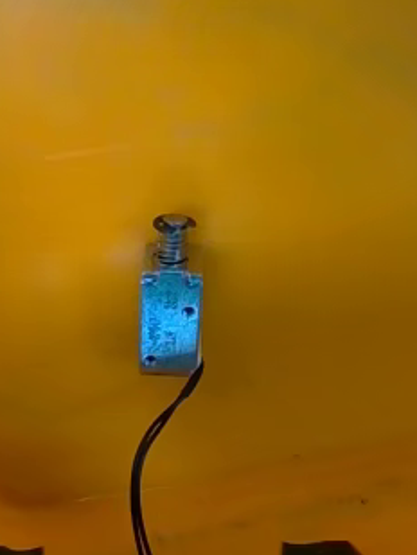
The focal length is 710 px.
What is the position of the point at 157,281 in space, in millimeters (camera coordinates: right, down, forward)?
(-8, 1, 115)

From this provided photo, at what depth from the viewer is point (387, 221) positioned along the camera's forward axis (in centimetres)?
12.2

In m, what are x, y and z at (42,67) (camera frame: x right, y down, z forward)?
(-0.026, -0.033, 0.107)

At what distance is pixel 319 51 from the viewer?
0.353 ft

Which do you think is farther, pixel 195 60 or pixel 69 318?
pixel 69 318

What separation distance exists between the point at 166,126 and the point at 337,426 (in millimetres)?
70

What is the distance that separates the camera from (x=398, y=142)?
0.378 ft

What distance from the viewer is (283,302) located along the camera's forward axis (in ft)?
0.426

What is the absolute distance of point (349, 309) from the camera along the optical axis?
13.1 centimetres

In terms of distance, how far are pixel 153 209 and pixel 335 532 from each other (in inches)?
2.74

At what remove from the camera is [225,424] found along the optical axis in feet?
0.470

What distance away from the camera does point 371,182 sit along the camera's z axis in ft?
0.389

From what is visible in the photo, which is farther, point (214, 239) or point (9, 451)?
point (9, 451)

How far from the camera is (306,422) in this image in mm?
143

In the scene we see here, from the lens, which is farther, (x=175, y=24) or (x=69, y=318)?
(x=69, y=318)

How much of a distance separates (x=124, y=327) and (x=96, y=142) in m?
0.036

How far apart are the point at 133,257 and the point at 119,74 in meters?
0.032

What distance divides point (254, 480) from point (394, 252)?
0.184 ft

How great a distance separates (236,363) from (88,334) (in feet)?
0.093

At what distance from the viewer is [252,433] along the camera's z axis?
0.474 ft

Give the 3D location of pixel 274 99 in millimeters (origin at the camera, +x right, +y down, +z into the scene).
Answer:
(10, -28, 111)
